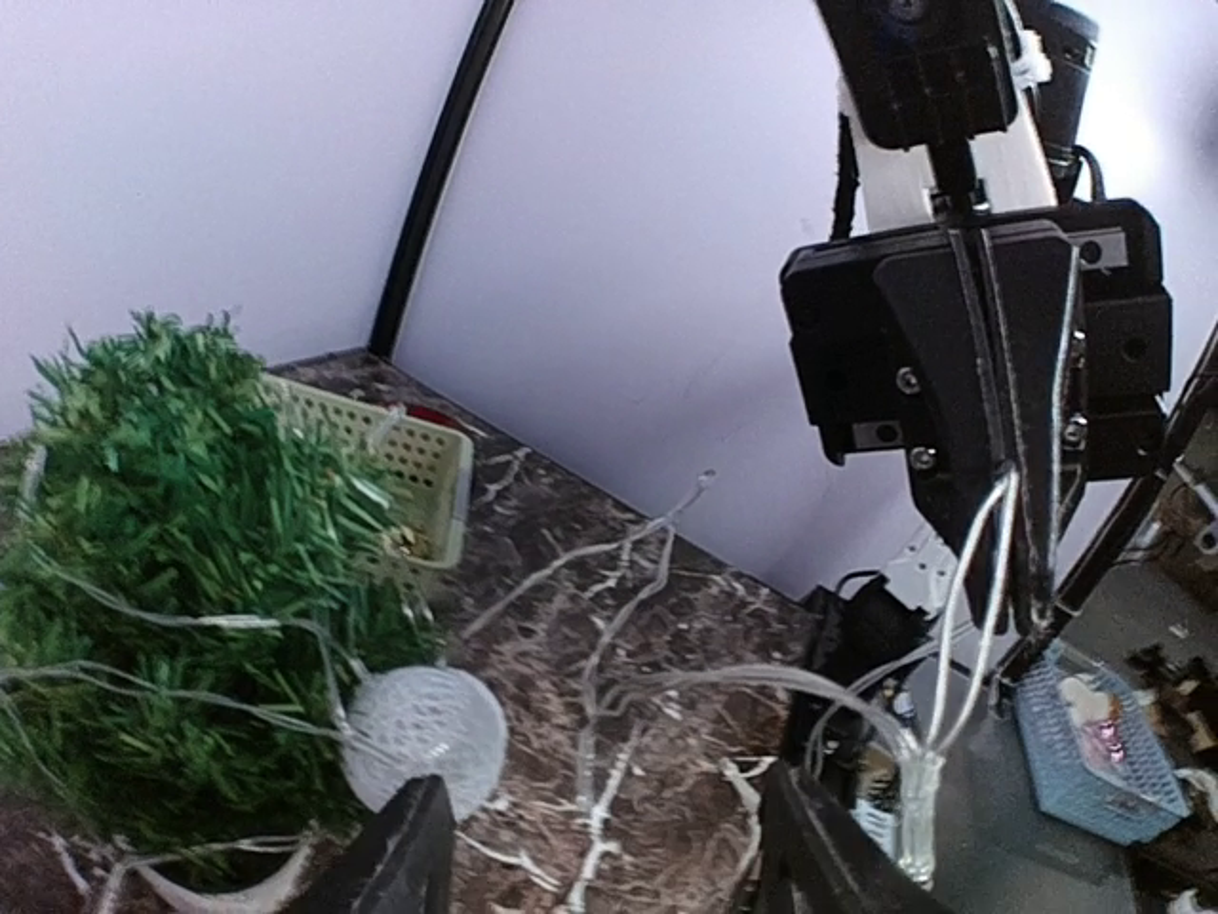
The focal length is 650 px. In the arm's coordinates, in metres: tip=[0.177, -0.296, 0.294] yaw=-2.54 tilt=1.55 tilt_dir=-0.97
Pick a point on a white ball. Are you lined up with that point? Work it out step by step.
White ball: at (429, 715)
Going straight down, the gripper lands: below the picture
Gap right in the picture ≈ -0.028 m
Gap up in the picture ≈ 0.062 m
Picture right, in the arm's axes = (cos(yaw), sin(yaw)) = (cos(-2.54), sin(-2.54)) = (-0.824, -0.566)
Picture up, in the arm's axes = (-sin(yaw), cos(yaw)) = (0.566, -0.824)
Move = gap right × picture right + gap up × picture up = -0.028 × (-0.824, -0.566) + 0.062 × (0.566, -0.824) = (0.058, -0.035) m
Target = tip + move = (0.177, -0.296) + (0.058, -0.035) = (0.235, -0.331) m
Length of the move = √(0.058² + (-0.035)²) = 0.068 m
Lined up (within 0.02 m)? 0.068 ≥ 0.02, so no
